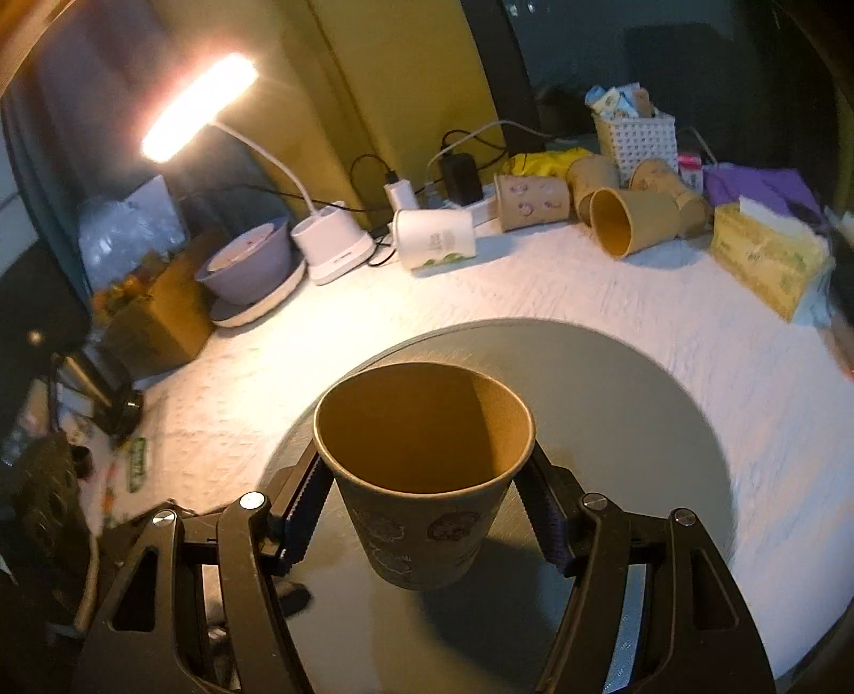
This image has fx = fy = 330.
Prompt: If a robot that mixes up left and right were told to grab the one on the right in this view, which of the paper cup at (630, 220) or the desk lamp would it grab?
(1) the paper cup
(2) the desk lamp
Response: (2)

Prompt: With fake shallow focus locked on the nearest part of the scene, which of the paper cup at (630, 220) or the desk lamp would look crisper?
(1) the paper cup
(2) the desk lamp
Response: (1)

Prompt: When painting this scene from back to front, would the white cup at (428, 237) be painted before the paper cup at (630, 220)?
(1) yes
(2) no
Response: (1)

Prompt: To crop the desk lamp out of this picture while leaving the paper cup at (630, 220) in, which edge, right or left, should the crop come from?
(1) right
(2) left
Response: (2)

